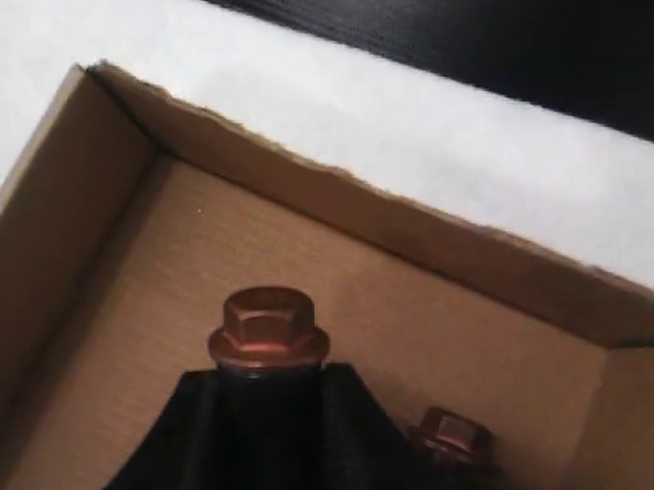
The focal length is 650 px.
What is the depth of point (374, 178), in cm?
19.6
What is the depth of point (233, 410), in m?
0.10
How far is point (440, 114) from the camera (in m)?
0.20
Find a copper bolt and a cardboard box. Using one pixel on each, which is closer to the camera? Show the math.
Copper bolt: at (267, 332), depth ≈ 10.1 cm
Cardboard box: at (142, 208), depth ≈ 20.0 cm
Compare the depths: 10.1 < 20.0
Closer to the camera: copper bolt
